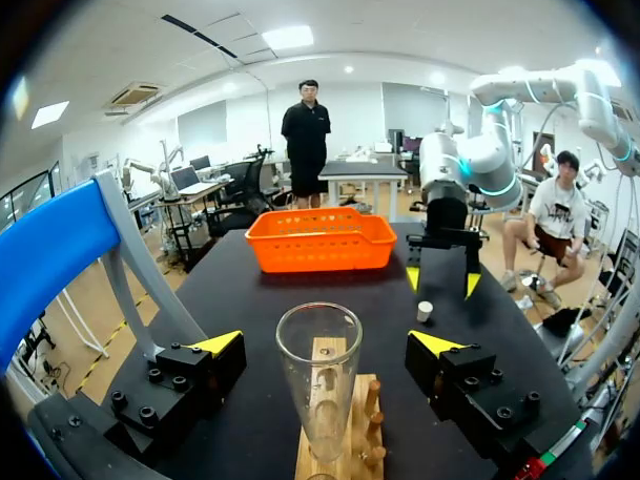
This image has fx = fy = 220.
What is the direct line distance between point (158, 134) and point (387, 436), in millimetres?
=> 6554
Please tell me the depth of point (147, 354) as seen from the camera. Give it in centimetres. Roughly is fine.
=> 23
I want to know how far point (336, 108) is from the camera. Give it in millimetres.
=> 4414
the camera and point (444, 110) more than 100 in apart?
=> yes
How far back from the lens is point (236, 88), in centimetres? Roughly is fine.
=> 374
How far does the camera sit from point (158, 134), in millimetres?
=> 4164
